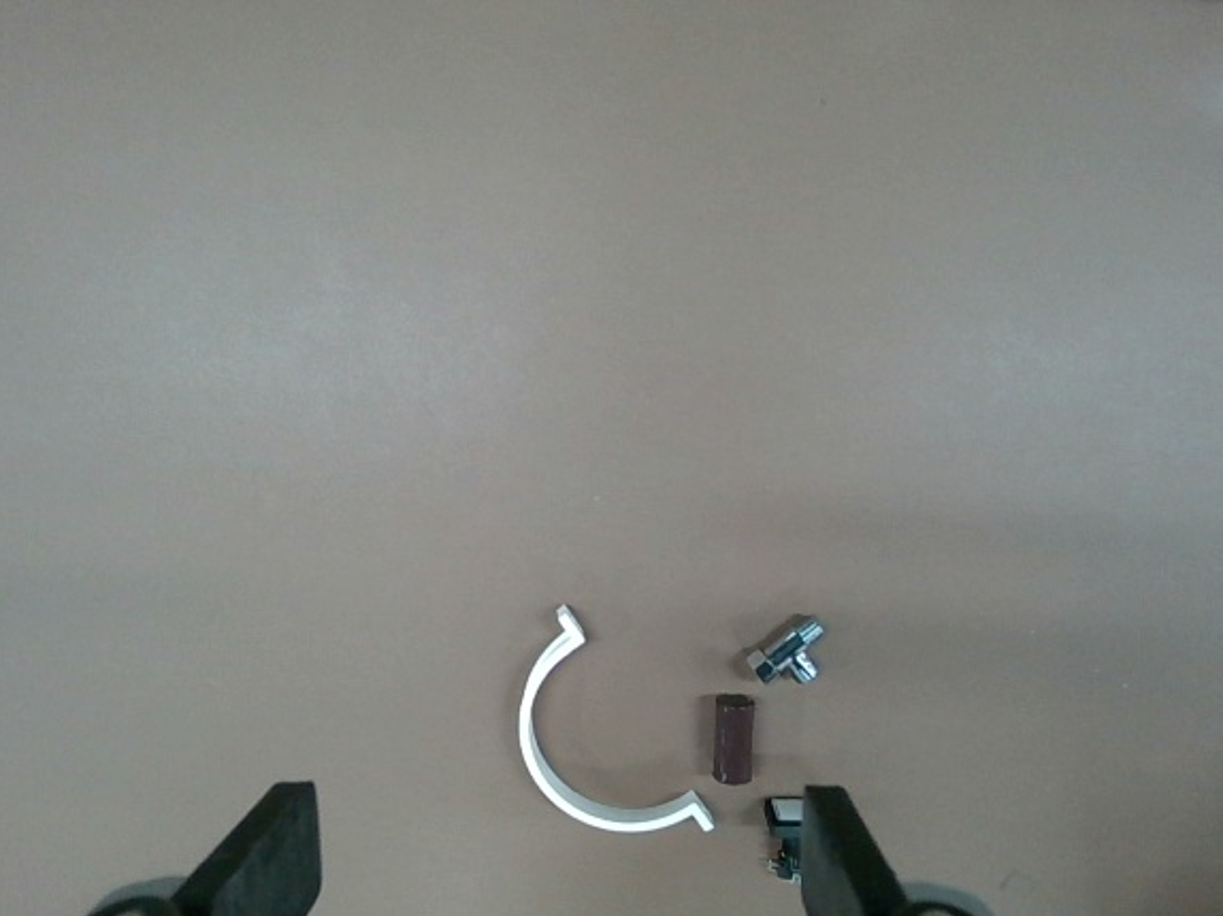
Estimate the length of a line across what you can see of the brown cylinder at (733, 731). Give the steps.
Physical span ≈ 6.6 cm
Edges: (731, 783), (735, 696)
Span in pixels = √((735 - 731)² + (783 - 696)²) = 87 px
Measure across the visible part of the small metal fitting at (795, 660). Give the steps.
Physical span ≈ 3.9 cm
Edges: (780, 638), (809, 680)
Span in pixels = √((809 - 780)² + (680 - 638)²) = 51 px
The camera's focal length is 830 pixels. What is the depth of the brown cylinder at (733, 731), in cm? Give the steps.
Distance = focal length · physical span / span in pixels = 830 · 6.6 / 87 = 63.0 cm
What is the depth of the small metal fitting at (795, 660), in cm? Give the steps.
Distance = focal length · physical span / span in pixels = 830 · 3.9 / 51 = 63.5 cm
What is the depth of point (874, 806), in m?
0.637
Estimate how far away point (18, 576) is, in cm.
61.0
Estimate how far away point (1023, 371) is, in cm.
59.7
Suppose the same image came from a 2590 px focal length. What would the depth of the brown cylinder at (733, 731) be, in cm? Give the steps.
Distance = focal length · physical span / span in pixels = 2590 · 6.6 / 87 = 196.5 cm
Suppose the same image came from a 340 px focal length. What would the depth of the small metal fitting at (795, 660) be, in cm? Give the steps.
Distance = focal length · physical span / span in pixels = 340 · 3.9 / 51 = 26.0 cm
